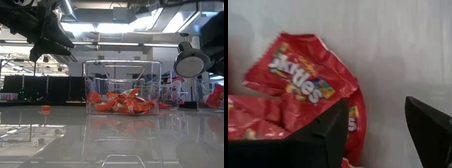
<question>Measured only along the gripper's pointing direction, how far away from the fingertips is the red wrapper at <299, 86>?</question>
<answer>about 2.5 centimeters</answer>
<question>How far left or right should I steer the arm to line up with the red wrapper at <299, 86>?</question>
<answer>6.3 centimeters to the left</answer>
